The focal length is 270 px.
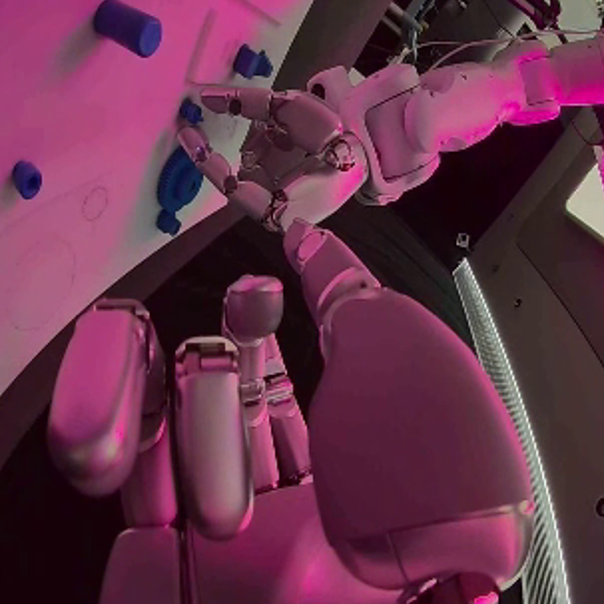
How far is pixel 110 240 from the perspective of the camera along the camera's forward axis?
0.672 ft

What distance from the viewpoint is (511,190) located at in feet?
7.624

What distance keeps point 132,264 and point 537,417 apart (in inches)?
75.69

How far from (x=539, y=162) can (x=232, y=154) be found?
3.339 meters

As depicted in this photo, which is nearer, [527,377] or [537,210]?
[527,377]

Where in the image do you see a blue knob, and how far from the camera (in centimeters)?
(170, 190), 23.8 centimeters

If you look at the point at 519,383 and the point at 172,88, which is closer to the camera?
the point at 172,88

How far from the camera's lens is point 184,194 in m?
0.253

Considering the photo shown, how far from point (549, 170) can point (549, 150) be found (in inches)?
9.61

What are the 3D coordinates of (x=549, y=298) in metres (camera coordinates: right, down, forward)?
(1.794, -0.059, 1.450)

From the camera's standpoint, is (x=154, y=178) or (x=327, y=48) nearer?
(x=154, y=178)

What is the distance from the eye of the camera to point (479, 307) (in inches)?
81.77

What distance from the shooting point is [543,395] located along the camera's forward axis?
119.6cm

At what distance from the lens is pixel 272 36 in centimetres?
23.8

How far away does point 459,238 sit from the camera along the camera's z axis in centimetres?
276.8

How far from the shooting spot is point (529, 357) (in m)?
1.411

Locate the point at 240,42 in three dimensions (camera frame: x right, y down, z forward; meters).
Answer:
(-0.059, -0.190, 0.203)

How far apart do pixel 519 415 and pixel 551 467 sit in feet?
1.169
